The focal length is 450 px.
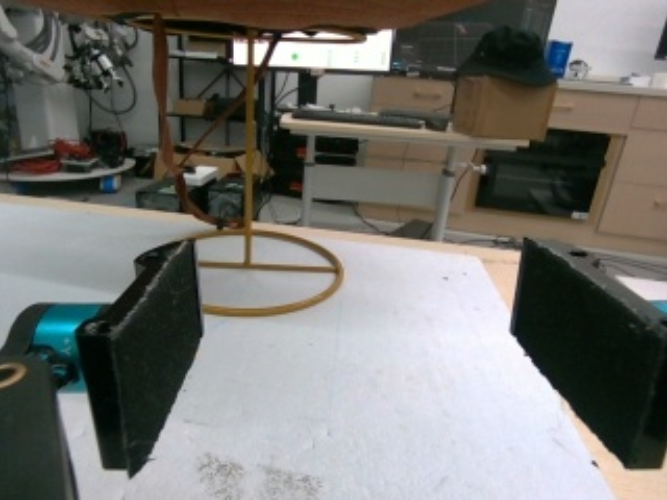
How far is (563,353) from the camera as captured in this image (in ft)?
0.292

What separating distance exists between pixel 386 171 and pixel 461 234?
2.628 ft

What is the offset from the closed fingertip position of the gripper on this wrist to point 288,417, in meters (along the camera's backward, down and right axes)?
(-0.100, 0.073, -0.024)

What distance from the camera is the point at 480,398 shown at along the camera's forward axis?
0.239 m

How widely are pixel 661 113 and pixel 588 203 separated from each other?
524 millimetres

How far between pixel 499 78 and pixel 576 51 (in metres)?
1.669

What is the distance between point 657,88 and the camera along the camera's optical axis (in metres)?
2.291

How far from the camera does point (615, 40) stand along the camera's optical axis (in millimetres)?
2592

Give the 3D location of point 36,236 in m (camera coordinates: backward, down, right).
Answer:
(-0.384, -0.012, -0.262)

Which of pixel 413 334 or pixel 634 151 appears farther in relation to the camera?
pixel 634 151

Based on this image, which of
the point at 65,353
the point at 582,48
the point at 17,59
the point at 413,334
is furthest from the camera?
the point at 582,48

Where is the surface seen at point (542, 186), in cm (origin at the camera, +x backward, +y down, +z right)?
(-252.6, -34.8, 114.1)

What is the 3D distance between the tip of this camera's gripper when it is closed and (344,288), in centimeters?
23.6

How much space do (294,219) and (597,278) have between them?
2400 mm

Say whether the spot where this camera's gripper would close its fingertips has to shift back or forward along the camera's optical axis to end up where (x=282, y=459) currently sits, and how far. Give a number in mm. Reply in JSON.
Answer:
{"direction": "forward", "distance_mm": 77}

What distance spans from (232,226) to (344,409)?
0.262 m

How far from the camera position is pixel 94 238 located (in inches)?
15.45

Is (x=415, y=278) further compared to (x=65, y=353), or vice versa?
(x=415, y=278)

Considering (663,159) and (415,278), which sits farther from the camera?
(663,159)

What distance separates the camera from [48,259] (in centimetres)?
34.6

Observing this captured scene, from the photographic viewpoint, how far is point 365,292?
343 mm

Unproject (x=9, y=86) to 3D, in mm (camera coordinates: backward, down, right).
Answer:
(-2505, -947, -1874)

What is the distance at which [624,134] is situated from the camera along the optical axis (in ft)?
7.697

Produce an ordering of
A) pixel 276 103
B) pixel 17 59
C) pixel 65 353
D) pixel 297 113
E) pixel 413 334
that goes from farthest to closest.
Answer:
pixel 276 103, pixel 17 59, pixel 297 113, pixel 413 334, pixel 65 353

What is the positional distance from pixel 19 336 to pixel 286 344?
0.202 metres

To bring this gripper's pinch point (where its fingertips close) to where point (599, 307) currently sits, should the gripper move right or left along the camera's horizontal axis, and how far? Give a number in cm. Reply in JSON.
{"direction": "right", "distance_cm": 4.2}

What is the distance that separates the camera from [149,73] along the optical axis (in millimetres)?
3050
